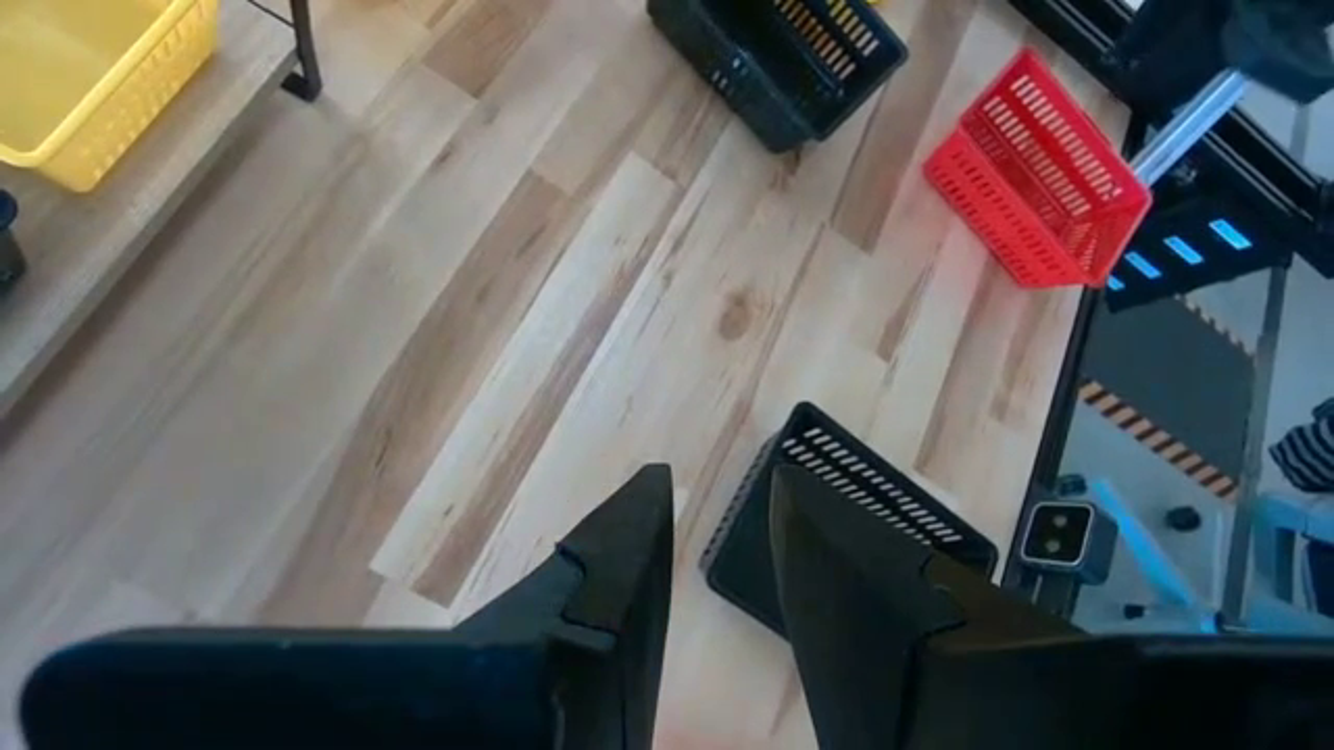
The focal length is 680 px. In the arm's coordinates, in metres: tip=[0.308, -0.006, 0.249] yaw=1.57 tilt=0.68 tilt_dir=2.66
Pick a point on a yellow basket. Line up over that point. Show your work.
Yellow basket: at (71, 76)
Spot straight below the gripper: (515, 533)
Error right in the image: about -0.206 m
Error up in the image: about 0.192 m
Image right, in the arm's axes = (cos(yaw), sin(yaw)) = (cos(1.57), sin(1.57)) = (0.001, 1.000)
Image up, in the arm's axes = (-sin(yaw), cos(yaw)) = (-1.000, 0.001)
Move = error right * image right + error up * image up = -0.206 * (0.001, 1.000) + 0.192 * (-1.000, 0.001) = (-0.192, -0.206) m
Goal = tip + move = (0.308, -0.006) + (-0.192, -0.206) = (0.116, -0.212) m
Length of the move = sqrt((-0.192)^2 + (-0.206)^2) = 0.282 m
Lined up before moving (within 0.02 m)? 0.282 >= 0.02, so no
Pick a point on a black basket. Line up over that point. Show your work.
Black basket: at (795, 59)
Spot straight below the gripper: (515, 533)
Error right in the image: about 0.171 m
Error up in the image: about 0.322 m
Image right, in the arm's axes = (cos(yaw), sin(yaw)) = (cos(1.57), sin(1.57)) = (0.001, 1.000)
Image up, in the arm's axes = (-sin(yaw), cos(yaw)) = (-1.000, 0.001)
Move = error right * image right + error up * image up = 0.171 * (0.001, 1.000) + 0.322 * (-1.000, 0.001) = (-0.322, 0.171) m
Goal = tip + move = (0.308, -0.006) + (-0.322, 0.171) = (-0.014, 0.165) m
Length of the move = sqrt((-0.322)^2 + 0.171^2) = 0.365 m
Lined up before moving (within 0.02 m)? 0.365 >= 0.02, so no
